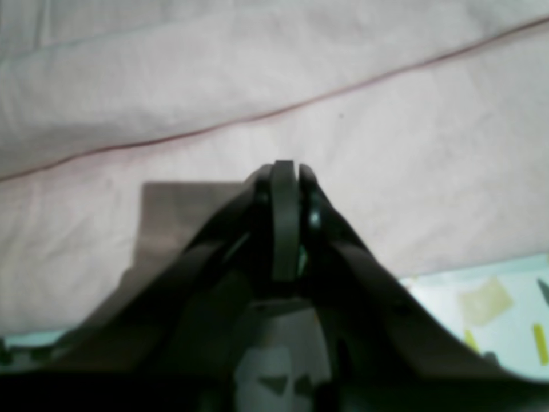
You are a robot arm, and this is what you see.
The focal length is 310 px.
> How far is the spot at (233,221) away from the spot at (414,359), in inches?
~2 in
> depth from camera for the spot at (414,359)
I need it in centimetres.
~5 cm
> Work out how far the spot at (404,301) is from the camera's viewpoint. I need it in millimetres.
~63 mm
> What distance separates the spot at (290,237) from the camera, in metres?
~0.09 m
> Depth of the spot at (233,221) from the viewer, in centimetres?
~9 cm
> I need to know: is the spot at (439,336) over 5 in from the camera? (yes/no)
no
